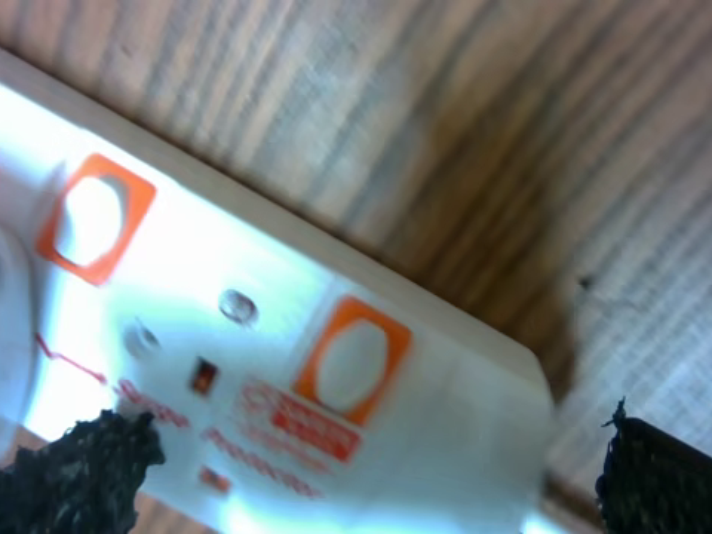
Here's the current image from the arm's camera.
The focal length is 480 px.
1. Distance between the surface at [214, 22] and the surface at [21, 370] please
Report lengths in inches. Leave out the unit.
3.1
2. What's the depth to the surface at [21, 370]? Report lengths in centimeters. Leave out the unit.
9.6
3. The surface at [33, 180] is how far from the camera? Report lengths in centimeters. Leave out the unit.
8.9
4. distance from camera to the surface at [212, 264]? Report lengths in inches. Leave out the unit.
3.5
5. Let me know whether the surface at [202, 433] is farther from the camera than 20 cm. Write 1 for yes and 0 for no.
0
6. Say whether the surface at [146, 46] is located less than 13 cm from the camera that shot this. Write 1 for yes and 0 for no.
1
